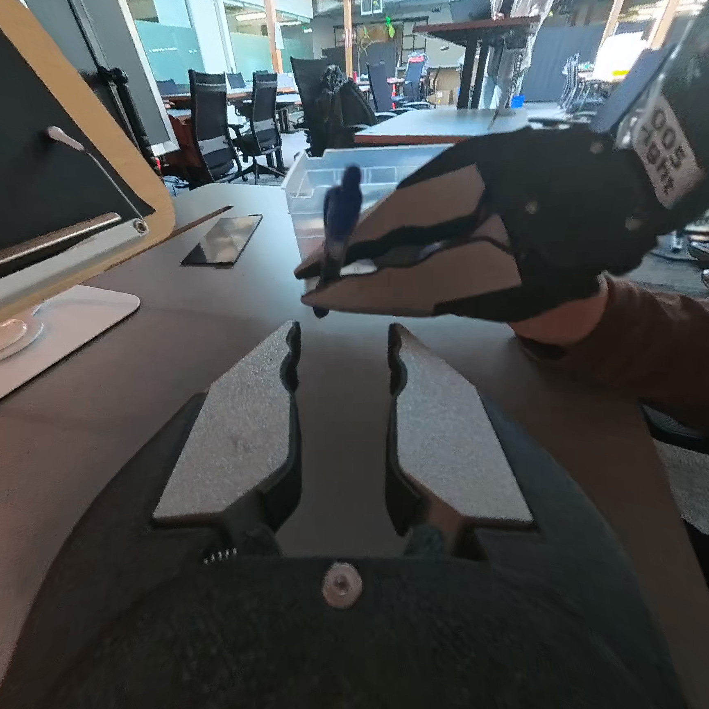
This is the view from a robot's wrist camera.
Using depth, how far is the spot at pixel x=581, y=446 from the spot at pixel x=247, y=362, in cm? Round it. 22cm
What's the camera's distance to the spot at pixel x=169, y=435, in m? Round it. 0.08m
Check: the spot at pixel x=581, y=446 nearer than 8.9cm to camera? No
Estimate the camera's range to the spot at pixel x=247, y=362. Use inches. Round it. 4in
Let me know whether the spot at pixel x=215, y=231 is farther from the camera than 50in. No
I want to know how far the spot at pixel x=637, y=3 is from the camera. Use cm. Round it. 475cm
